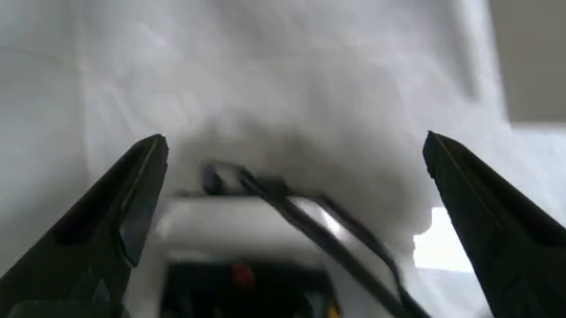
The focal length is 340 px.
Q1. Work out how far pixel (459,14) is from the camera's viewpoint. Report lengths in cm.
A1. It's about 62.2cm away.

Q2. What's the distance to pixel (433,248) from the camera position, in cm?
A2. I'd estimate 67.9cm.

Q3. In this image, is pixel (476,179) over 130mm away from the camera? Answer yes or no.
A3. No.

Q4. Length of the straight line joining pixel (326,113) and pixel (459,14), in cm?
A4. Roughly 29.8cm.

